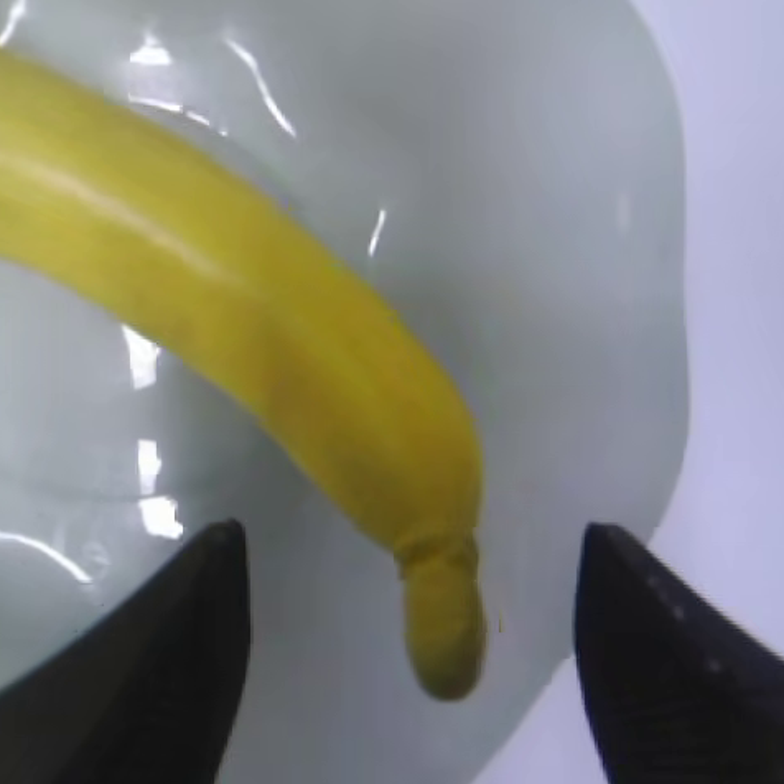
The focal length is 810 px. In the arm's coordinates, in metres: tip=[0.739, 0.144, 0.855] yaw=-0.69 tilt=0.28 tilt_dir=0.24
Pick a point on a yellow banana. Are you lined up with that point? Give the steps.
Yellow banana: at (196, 280)
Going straight down, the gripper lands at: (355, 470)
Gap right in the image ≈ -0.033 m
Gap up in the image ≈ 0.046 m
Image right, in the arm's axes = (cos(yaw), sin(yaw)) = (cos(-0.69), sin(-0.69)) = (0.771, -0.637)
Image up, in the arm's axes = (-sin(yaw), cos(yaw)) = (0.637, 0.771)
Move = gap right · image right + gap up · image up = -0.033 · (0.771, -0.637) + 0.046 · (0.637, 0.771) = (0.004, 0.056) m
Goal = tip + move = (0.739, 0.144) + (0.004, 0.056) = (0.743, 0.200) m
Distance to move = √(0.004² + 0.056²) = 0.056 m
Lined up (within 0.02 m)? 0.056 ≥ 0.02, so no
